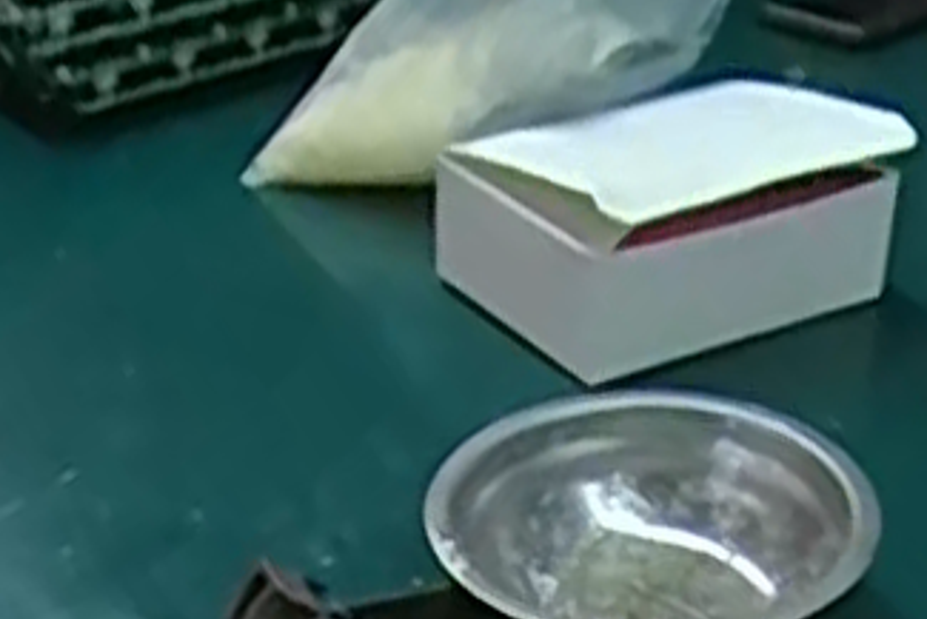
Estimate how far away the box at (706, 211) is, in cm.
70.6
